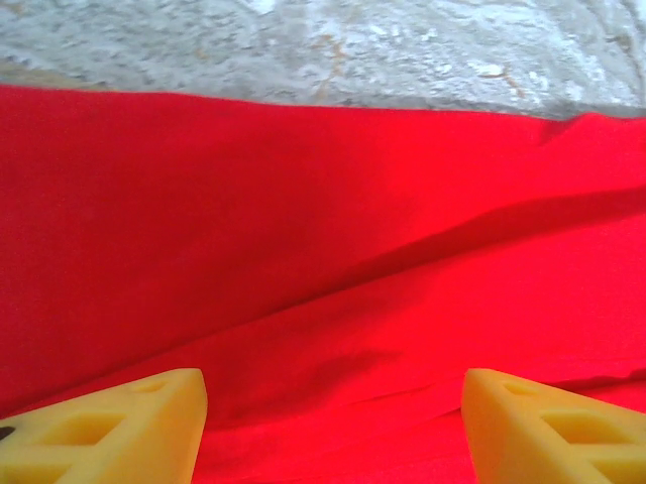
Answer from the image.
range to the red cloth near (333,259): 12 centimeters
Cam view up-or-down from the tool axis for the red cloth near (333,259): up
